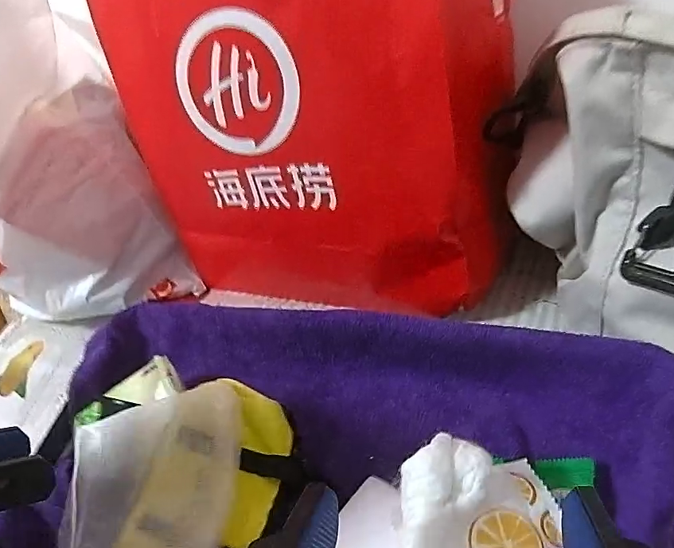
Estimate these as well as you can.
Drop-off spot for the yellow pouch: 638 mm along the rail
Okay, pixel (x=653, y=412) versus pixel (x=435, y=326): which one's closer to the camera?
pixel (x=653, y=412)

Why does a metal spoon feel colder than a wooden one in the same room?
Metal conducts heat away from your hand faster than wood does.

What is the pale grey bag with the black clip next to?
It is next to the red bag.

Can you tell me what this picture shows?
A red bag with white Chinese lettering stands between a plastic bag and a pale grey bag, behind a purple cloth with packets and a crumpled white item on it.

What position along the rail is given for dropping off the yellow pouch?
The drop-off position is 638 mm along the rail.

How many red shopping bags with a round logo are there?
Just one.

